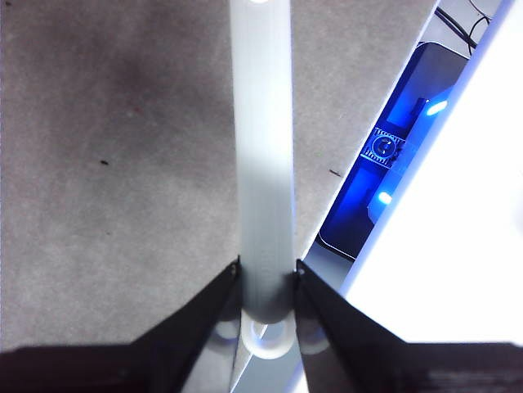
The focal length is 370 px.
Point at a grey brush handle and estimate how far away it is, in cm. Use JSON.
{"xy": [263, 163], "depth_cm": 10.9}
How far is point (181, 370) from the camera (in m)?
0.069
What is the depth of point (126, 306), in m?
0.269
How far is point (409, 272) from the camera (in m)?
0.257
